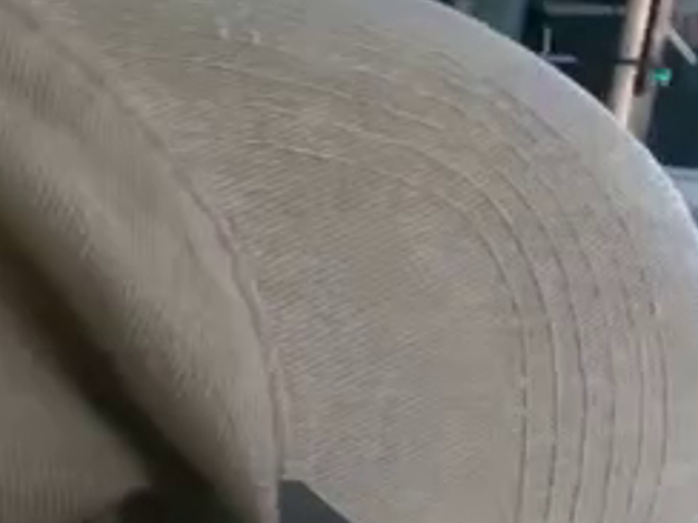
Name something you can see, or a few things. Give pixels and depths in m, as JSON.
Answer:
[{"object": "crown", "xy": [170, 464], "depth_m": 0.101}, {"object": "stitched brim", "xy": [544, 335], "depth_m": 0.128}]

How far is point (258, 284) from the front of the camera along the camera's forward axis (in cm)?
10.8

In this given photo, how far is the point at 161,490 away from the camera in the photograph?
10.2cm

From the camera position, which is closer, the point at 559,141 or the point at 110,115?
the point at 110,115

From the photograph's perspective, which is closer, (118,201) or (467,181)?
(118,201)

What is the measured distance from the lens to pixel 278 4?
0.116 metres

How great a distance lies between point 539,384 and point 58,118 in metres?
0.071

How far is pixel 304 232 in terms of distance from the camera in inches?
4.46

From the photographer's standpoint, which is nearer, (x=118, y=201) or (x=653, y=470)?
(x=118, y=201)

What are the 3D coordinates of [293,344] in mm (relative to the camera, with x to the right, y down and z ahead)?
(-7, 10, 111)

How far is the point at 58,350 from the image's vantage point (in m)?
0.097

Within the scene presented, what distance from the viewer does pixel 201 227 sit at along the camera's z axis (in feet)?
0.337

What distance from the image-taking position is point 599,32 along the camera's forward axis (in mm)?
2925

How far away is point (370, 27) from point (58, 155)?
1.80 inches

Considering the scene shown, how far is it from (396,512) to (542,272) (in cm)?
3.7

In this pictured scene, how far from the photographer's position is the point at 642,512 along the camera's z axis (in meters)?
0.134

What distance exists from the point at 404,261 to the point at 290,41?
0.030 m

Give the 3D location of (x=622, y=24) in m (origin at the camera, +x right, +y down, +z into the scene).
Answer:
(0.741, -0.655, 2.883)
